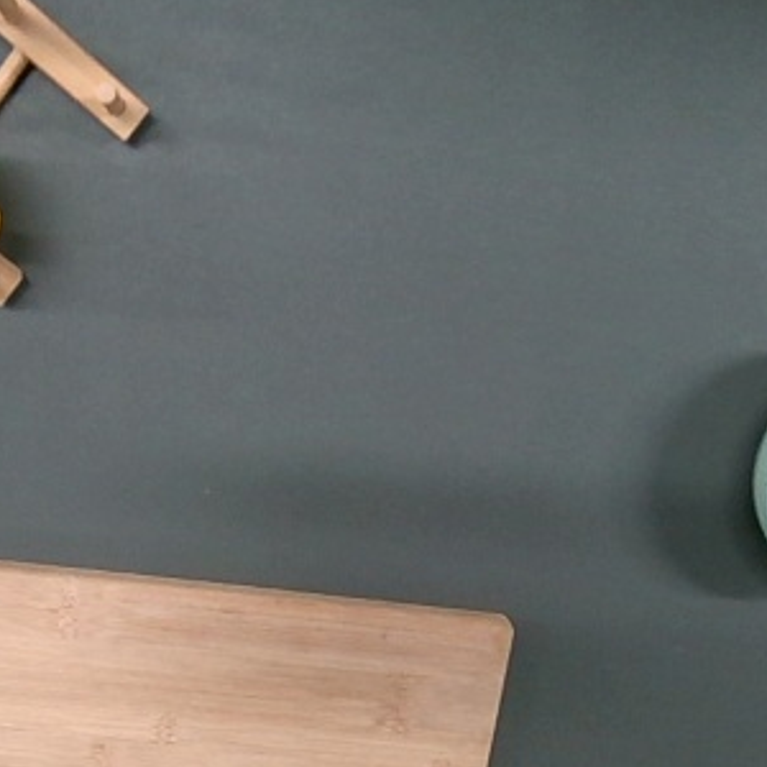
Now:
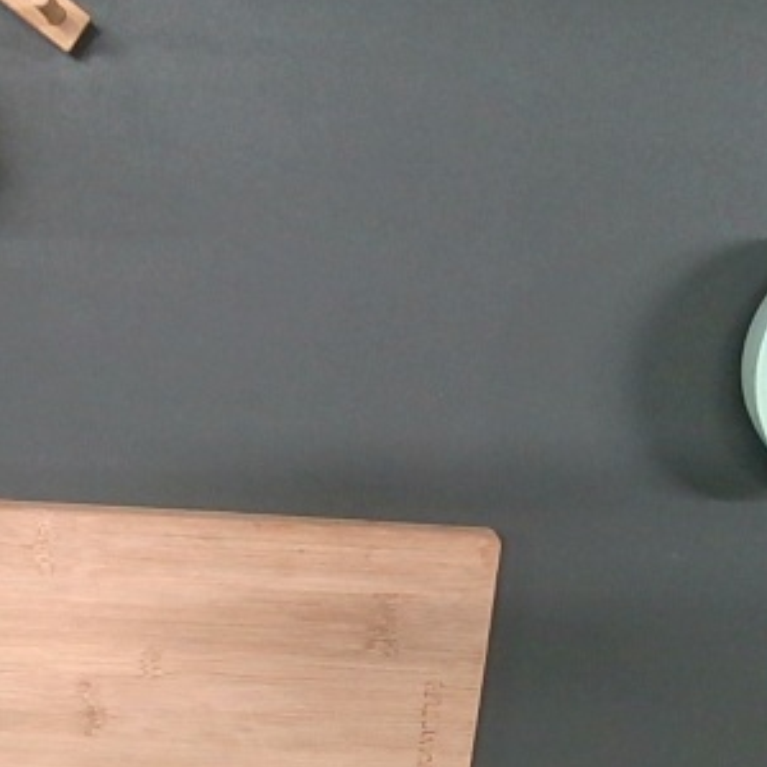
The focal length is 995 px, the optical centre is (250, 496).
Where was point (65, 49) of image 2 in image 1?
[122, 138]
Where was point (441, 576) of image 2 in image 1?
[453, 659]
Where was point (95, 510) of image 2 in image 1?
[121, 578]
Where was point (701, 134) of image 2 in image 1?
[727, 251]
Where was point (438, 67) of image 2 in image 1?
[479, 174]
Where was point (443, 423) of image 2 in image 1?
[464, 511]
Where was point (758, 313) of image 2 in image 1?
out of view
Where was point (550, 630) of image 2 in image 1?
[556, 715]
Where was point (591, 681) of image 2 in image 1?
[593, 766]
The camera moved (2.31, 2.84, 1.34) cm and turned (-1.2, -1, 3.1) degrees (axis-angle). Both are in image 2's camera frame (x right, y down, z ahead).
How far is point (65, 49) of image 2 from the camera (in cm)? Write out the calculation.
In image 1: (122, 138)
Lens distortion: small
Without the rotation = (122, 138) rotated by (1.2, 1, -3.1) degrees = (119, 122)
Shift in y = 122 - 49 = 73 px
Pixels from centre = 122 - 496 = -374 px
Depth = (focal length * move down - pixels from centre * move ahead) / shift = (995 * 2.84 - (-374) * 1.34) / 73 = (2825.8 - (-501.16)) / 73 = 3326.96 / 73 = 45.6 cm
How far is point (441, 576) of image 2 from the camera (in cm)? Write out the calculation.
In image 1: (453, 659)
Lens distortion: small
Without the rotation = (453, 659) rotated by (1.2, 1, -3.1) degrees = (478, 627)
Shift in y = 627 - 576 = 51 px
Pixels from centre = 627 - 496 = 131 px
Depth = (focal length * move down - pixels from centre * move ahead) / shift = (995 * 2.84 - 131 * 1.34) / 51 = (2825.8 - 175.54) / 51 = 2650.26 / 51 = 52.0 cm
